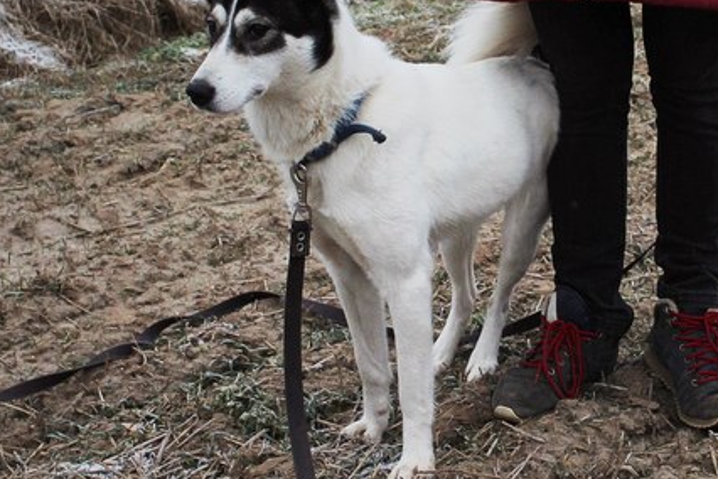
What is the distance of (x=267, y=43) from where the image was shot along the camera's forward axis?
2.15 meters

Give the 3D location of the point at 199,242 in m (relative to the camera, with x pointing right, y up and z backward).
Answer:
(-0.45, 0.00, -3.59)

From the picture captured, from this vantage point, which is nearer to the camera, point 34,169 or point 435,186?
point 435,186

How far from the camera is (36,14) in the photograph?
227 inches

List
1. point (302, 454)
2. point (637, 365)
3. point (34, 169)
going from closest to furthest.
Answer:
point (302, 454)
point (637, 365)
point (34, 169)

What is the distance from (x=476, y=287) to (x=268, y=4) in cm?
117

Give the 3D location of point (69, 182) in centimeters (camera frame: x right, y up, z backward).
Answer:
(-93, 19, -410)

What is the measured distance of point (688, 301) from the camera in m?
2.49

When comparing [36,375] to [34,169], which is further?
[34,169]

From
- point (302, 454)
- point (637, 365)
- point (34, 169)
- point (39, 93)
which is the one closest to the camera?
point (302, 454)

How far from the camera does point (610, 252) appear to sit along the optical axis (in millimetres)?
2542

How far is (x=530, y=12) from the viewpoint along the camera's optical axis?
2496 mm

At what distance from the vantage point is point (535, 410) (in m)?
2.50

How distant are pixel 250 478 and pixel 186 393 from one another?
380mm

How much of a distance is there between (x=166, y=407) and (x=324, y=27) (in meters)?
0.96

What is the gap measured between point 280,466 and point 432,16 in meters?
3.79

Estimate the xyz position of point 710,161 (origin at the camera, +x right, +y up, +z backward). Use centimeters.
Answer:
(71, 16, -236)

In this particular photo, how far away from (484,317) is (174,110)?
218 cm

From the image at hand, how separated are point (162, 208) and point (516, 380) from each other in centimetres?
166

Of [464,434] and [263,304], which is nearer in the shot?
[464,434]

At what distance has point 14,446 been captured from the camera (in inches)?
104

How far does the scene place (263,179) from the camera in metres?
3.99

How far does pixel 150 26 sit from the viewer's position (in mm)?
5927
